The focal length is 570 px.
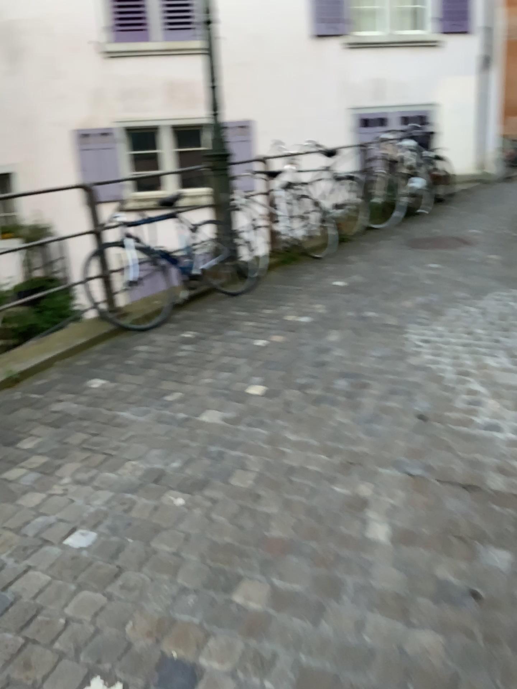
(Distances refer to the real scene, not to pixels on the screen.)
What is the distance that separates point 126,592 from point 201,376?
1.62 meters

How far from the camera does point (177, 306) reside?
4.63 m

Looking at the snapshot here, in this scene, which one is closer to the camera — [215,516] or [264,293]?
[215,516]

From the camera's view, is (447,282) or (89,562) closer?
(89,562)

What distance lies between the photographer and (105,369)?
3.43 metres

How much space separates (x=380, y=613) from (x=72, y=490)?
1.24 m

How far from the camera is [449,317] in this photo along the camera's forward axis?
12.6ft

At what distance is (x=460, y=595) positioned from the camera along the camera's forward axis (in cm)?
159

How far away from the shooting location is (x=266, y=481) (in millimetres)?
2188

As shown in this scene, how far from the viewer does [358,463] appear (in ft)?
7.46

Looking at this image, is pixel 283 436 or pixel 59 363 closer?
pixel 283 436

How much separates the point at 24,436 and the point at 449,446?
6.20 ft

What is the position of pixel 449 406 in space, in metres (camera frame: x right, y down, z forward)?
(0.89, 0.32, 2.67)

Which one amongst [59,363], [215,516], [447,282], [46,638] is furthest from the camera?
[447,282]

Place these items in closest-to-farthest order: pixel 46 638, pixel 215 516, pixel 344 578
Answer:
pixel 46 638
pixel 344 578
pixel 215 516

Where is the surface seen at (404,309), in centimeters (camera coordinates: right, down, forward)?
(105, -20, 410)

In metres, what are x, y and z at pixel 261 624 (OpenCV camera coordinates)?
(0.01, 0.77, 1.54)

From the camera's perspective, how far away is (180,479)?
2234 mm

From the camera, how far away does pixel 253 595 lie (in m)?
1.65

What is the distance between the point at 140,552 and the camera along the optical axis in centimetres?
185

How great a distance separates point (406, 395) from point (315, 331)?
3.70 ft

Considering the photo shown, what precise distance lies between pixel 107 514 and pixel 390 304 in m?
2.82

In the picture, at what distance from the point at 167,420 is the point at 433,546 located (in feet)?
4.53
